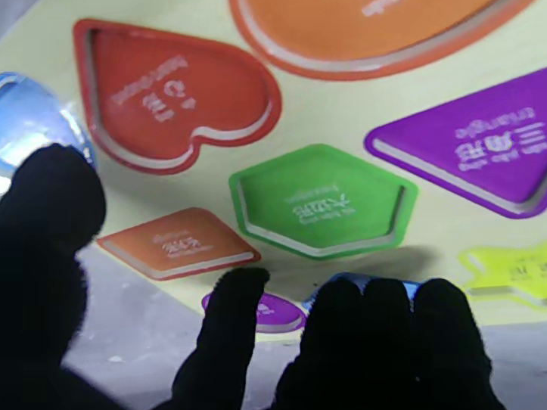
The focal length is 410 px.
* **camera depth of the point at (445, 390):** 5 inches
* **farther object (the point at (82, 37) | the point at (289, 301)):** the point at (289, 301)
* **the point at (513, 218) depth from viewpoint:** 5 inches
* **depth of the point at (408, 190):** 5 inches
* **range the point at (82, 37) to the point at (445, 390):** 5 inches
